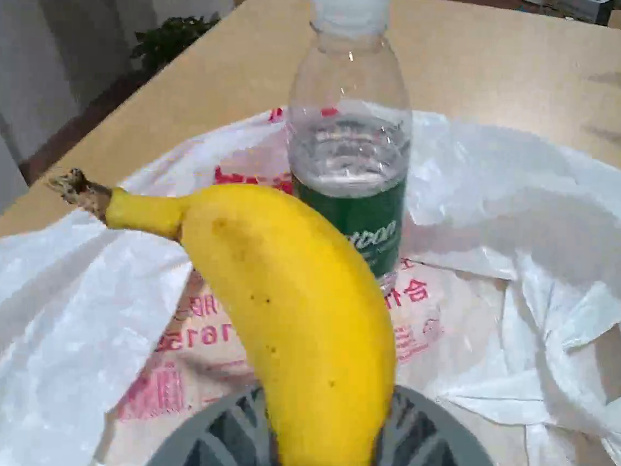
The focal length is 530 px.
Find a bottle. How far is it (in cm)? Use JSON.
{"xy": [347, 105], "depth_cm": 22.1}
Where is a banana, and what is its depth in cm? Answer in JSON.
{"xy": [299, 296], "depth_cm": 11.7}
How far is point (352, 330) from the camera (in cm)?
11.5
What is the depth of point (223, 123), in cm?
46.6
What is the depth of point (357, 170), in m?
0.238
